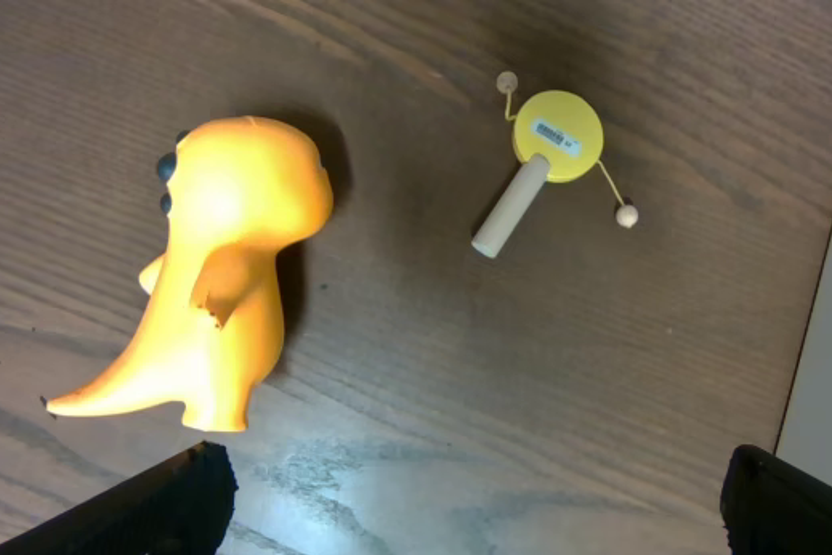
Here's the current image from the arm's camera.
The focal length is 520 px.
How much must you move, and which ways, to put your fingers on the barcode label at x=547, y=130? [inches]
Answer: About 1.6in to the right, 1.0in up and 8.6in forward.
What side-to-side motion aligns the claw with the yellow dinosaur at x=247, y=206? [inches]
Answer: My estimate is 3.7in to the left.
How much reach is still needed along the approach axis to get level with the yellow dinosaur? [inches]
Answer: I'd say 5.5in.
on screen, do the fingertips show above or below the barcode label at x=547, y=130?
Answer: In the image, the fingertips are below the barcode label at x=547, y=130.
